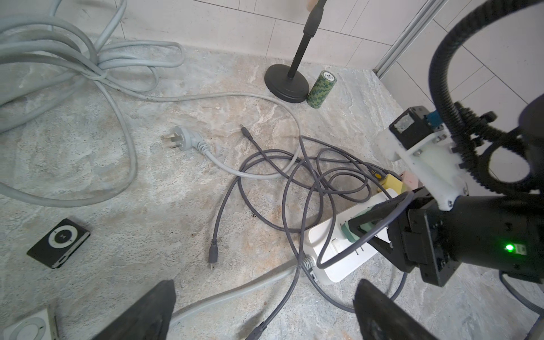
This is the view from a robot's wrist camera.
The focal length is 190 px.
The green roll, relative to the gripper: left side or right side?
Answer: right
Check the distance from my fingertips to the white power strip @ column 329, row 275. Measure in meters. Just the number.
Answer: 0.183
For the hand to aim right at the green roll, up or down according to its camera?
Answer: up
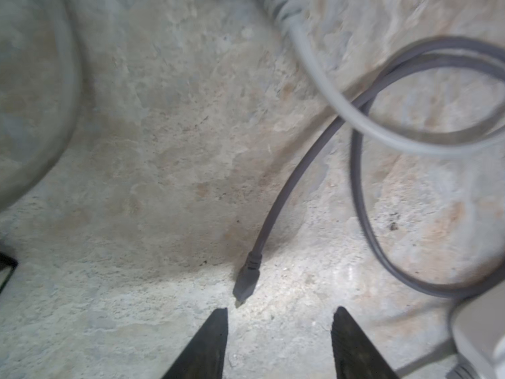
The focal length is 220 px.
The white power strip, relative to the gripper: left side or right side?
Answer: right
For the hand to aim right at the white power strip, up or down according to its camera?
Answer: down
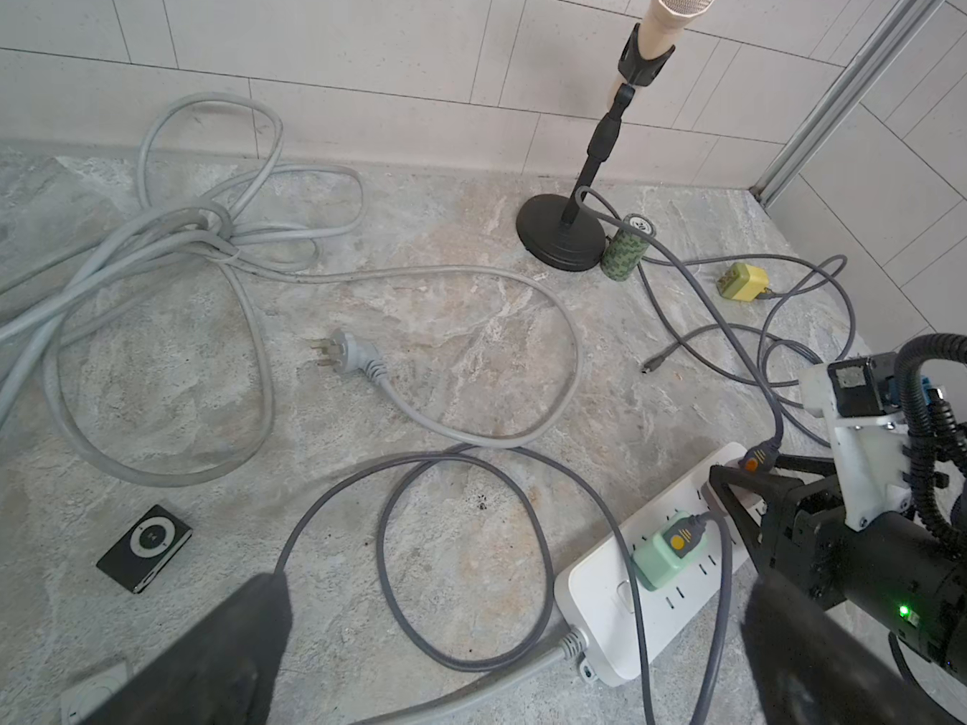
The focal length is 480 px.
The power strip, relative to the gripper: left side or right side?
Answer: right
